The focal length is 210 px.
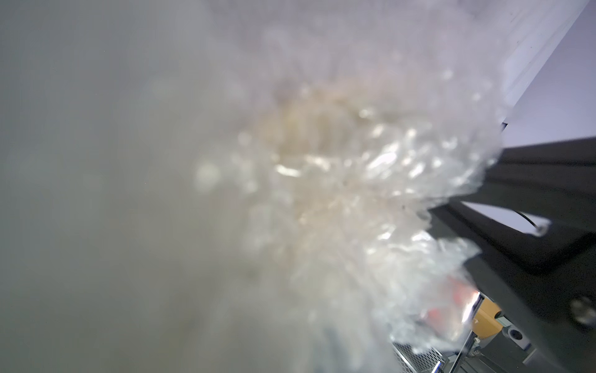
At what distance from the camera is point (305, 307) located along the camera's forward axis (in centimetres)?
8.7

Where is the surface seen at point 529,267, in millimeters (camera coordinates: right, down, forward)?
(85, 28, 75)

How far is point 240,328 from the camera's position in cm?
7.3

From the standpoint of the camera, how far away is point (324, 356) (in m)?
0.06

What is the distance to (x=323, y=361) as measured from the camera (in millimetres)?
62

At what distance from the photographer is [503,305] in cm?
8.1

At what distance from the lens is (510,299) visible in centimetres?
7.7

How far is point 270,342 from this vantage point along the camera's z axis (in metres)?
0.09

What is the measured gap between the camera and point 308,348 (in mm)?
83

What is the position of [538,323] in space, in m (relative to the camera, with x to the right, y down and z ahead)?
(0.084, 0.045, 0.071)

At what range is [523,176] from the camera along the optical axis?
6.9 cm
